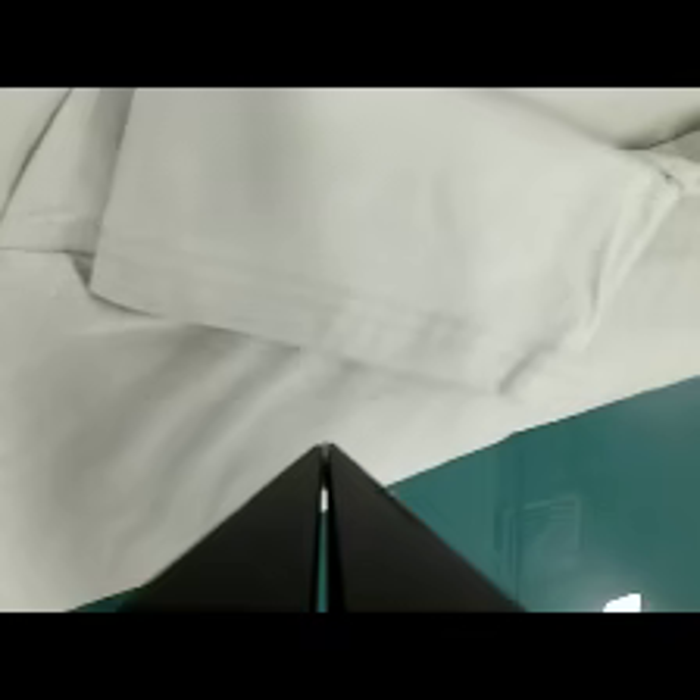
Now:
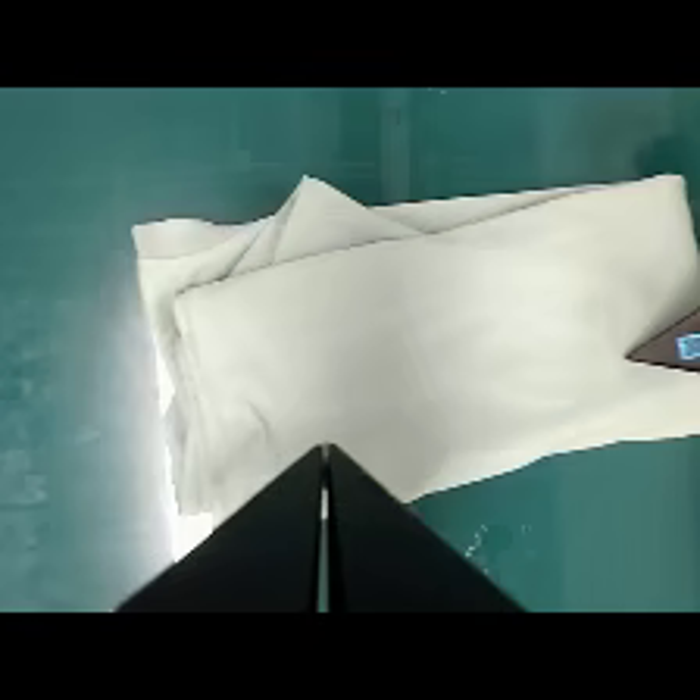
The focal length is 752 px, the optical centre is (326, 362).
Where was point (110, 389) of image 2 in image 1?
out of view
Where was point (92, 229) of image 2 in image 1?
out of view
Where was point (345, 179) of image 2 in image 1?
out of view
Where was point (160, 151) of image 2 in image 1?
out of view
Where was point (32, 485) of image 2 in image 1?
out of view
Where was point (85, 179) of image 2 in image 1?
out of view
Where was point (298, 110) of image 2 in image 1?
out of view
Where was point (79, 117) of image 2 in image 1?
out of view
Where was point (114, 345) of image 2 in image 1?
out of view
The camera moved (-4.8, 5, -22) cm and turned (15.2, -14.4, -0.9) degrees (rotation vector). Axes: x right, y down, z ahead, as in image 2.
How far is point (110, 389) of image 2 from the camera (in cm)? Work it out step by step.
Match in image 1: out of view, so can't triangulate
Depth ≈ 46.0 cm
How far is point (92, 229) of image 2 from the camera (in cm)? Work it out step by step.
Match in image 1: out of view, so can't triangulate
Depth ≈ 46.2 cm
